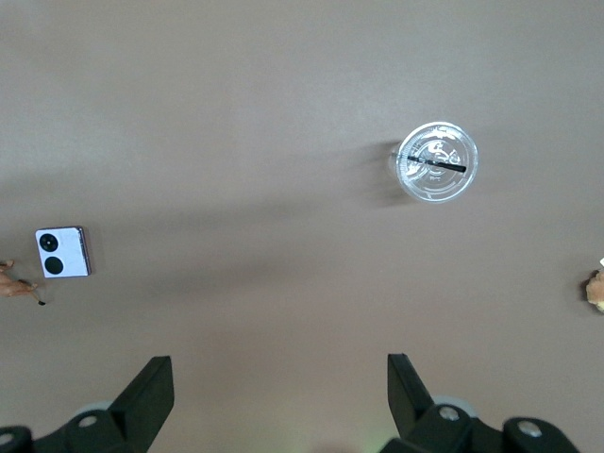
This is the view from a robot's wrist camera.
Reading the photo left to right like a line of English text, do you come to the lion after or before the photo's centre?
before

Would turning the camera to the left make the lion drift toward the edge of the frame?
no

